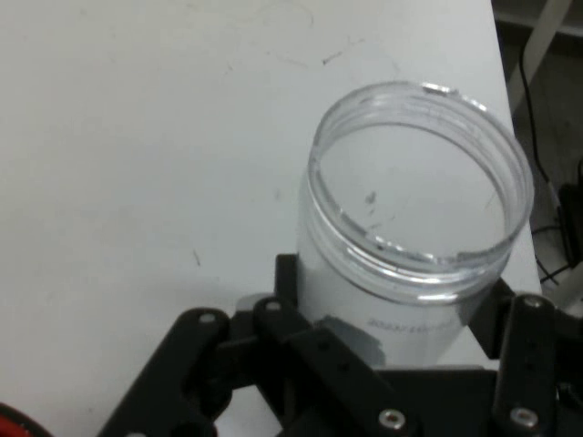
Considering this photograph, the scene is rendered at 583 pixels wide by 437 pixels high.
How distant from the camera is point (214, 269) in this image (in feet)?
1.054

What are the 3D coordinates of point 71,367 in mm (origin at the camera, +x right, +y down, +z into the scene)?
(-112, 76, 282)

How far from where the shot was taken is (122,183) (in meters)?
0.351

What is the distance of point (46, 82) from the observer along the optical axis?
39.6 cm

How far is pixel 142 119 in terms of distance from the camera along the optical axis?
385 millimetres

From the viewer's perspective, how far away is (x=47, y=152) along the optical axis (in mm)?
360

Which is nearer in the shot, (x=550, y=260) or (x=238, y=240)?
(x=238, y=240)

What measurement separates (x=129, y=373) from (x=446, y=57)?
0.344 m

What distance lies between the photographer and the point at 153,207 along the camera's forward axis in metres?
0.343

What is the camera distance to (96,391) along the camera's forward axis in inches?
10.90

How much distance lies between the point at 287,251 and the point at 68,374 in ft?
0.443

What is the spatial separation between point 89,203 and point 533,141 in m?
0.969

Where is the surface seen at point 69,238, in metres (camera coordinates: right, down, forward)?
(-0.130, 0.012, 0.325)

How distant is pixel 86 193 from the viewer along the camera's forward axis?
1.129 feet

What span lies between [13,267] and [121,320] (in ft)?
0.232

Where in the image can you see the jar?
(410, 264)

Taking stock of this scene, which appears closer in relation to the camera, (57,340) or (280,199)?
(57,340)

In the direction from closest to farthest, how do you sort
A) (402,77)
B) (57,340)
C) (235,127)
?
1. (57,340)
2. (235,127)
3. (402,77)
